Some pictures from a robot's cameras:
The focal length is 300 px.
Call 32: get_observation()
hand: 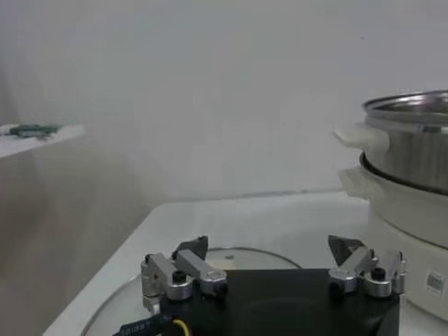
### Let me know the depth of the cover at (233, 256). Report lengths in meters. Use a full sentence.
The distance between the lens and the cover at (233, 256) is 0.461 m.

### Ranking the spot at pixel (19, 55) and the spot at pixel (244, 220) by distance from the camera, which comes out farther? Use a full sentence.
When the spot at pixel (19, 55) and the spot at pixel (244, 220) are compared by camera distance, the farther is the spot at pixel (19, 55).

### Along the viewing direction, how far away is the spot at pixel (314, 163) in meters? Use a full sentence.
From where the picture was taken, the spot at pixel (314, 163) is about 0.663 m away.

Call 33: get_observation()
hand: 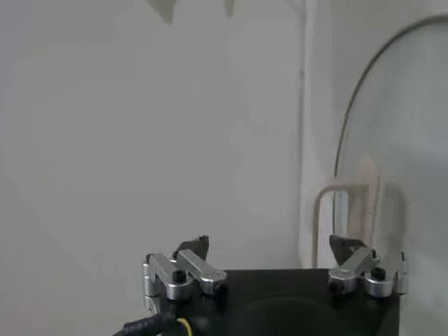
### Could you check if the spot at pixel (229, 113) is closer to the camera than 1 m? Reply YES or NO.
YES.

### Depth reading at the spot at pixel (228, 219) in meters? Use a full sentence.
From where the picture was taken, the spot at pixel (228, 219) is about 0.600 m away.

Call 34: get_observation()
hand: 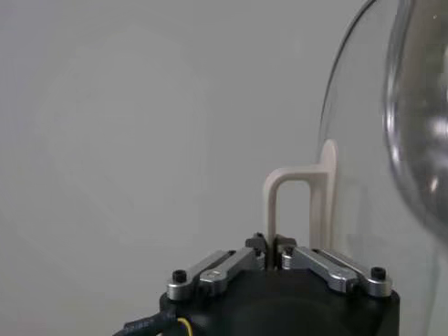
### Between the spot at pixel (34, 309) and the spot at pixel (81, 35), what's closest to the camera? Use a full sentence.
From the camera's viewpoint, the closer of the spot at pixel (34, 309) and the spot at pixel (81, 35) is the spot at pixel (81, 35).

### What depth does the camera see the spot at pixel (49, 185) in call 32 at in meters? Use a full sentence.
The range from the camera to the spot at pixel (49, 185) in call 32 is 0.770 m.

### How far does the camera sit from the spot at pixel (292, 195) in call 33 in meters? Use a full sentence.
From where the picture was taken, the spot at pixel (292, 195) in call 33 is about 0.583 m away.

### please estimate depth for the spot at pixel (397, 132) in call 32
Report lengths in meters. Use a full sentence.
The z-distance from the camera to the spot at pixel (397, 132) in call 32 is 0.282 m.

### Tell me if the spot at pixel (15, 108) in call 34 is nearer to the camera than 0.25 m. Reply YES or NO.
NO.

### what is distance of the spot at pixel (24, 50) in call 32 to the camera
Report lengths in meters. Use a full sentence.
The camera is separated from the spot at pixel (24, 50) in call 32 by 0.680 m.

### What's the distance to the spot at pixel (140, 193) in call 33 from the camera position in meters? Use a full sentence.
The range from the camera to the spot at pixel (140, 193) in call 33 is 0.599 m.

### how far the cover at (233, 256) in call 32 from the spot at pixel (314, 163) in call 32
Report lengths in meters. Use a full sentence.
The vector from the cover at (233, 256) in call 32 to the spot at pixel (314, 163) in call 32 has a length of 0.314 m.

